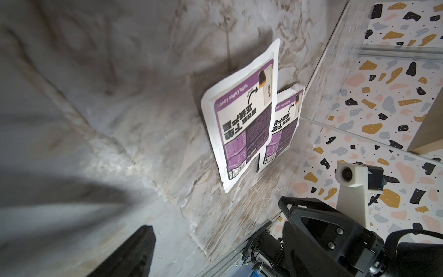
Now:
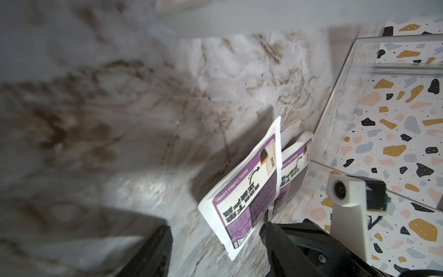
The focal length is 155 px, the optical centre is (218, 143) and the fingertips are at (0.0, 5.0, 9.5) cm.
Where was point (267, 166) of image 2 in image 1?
[264, 93]
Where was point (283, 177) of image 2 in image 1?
[276, 121]
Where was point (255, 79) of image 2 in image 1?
out of view
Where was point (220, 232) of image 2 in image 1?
[218, 150]
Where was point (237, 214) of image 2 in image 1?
[234, 133]
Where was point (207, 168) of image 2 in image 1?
[209, 69]
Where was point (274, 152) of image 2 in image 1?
[271, 80]
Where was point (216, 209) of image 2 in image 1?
[216, 116]
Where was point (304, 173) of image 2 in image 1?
[293, 128]
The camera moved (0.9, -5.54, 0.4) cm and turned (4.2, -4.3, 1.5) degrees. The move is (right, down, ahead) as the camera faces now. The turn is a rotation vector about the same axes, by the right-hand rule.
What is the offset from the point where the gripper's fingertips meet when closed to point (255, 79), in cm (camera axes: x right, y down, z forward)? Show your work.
In image 1: out of view, so can't triangulate
Estimated depth ~ 11.1 cm
Right of the camera ~ 2.7 cm
Down from the camera ~ -4.3 cm
Offset = (right, down, depth) - fingertips = (2.7, -4.3, 11.1) - (0.0, 5.0, 9.5) = (2.7, -9.3, 1.6) cm
Would the fingertips close on that exact spot? no
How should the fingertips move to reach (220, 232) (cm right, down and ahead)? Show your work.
In image 1: (218, 150)
Lens distortion: small, but non-square pixels can throw off triangulation
Estimated depth ~ 13.3 cm
Right of the camera ~ 0.2 cm
Down from the camera ~ 7.0 cm
Offset = (right, down, depth) - fingertips = (0.2, 7.0, 13.3) - (0.0, 5.0, 9.5) = (0.2, 2.0, 3.8) cm
Would the fingertips close on that exact spot? no
